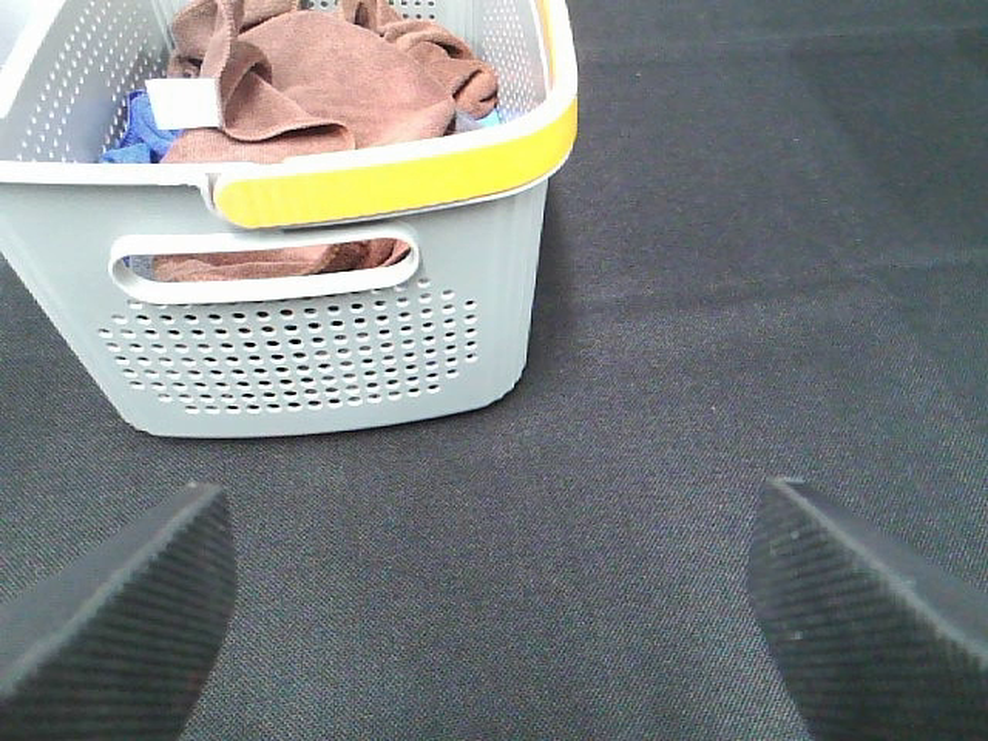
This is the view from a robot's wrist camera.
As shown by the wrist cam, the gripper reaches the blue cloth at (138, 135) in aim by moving up.
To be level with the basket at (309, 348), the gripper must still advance 22.8 centimeters.
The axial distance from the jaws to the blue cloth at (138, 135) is 38.7 centimeters.
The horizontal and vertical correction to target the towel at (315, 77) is 10.9 centimeters left and 5.3 centimeters up.
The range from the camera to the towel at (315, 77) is 50.3 centimeters.
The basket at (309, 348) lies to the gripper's left.
